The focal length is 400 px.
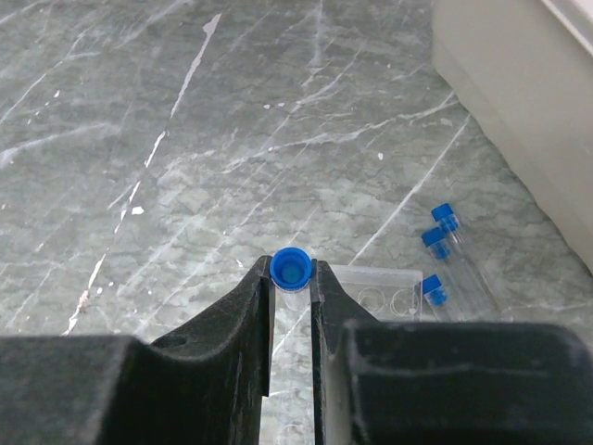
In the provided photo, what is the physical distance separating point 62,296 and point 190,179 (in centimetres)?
11.8

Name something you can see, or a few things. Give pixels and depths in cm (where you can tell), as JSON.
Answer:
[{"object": "clear rack", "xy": [379, 289]}, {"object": "blue-capped clear tube", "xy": [291, 268]}, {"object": "worktop", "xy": [189, 139], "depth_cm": 30.4}, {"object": "beige bin", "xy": [560, 158], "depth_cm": 20.5}]

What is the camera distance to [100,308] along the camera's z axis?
0.276 metres

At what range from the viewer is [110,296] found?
278 millimetres

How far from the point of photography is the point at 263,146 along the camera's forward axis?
11.65 inches

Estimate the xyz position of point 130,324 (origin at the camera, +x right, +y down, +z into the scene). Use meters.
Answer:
(-0.111, 0.068, 0.271)

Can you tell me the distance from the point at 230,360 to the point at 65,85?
0.346 metres

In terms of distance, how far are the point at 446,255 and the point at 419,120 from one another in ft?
0.330

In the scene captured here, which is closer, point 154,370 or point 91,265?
point 154,370

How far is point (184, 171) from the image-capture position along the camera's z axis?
297 millimetres

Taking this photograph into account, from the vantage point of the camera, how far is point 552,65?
0.171m

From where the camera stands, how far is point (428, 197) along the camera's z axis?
0.892 ft

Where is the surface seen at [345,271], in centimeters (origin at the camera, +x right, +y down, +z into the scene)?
(3.2, 3.2, 26.5)

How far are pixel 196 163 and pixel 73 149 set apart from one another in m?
0.100

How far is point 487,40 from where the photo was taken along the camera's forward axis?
20.7 cm

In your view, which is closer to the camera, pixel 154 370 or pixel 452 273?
pixel 154 370

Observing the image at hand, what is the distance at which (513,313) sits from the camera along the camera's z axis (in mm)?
246

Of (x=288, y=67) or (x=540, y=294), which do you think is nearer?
(x=540, y=294)
